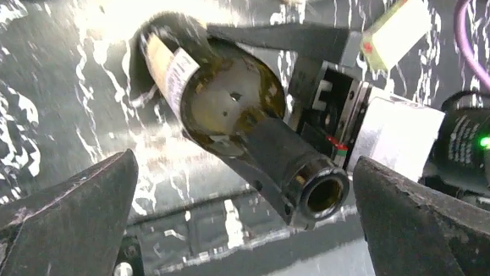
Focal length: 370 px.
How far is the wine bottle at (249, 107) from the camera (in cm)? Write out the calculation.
True span ≈ 6.8 cm
Edge pixels: (207, 150), (278, 79)
Span in pixels = sqrt((278 - 207)^2 + (150 - 79)^2) = 100 px
Depth = focal length * true span / span in pixels = 370 * 6.8 / 100 = 25.2 cm
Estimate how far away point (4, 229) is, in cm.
7.0
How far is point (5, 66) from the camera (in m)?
0.347
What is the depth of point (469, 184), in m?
0.227
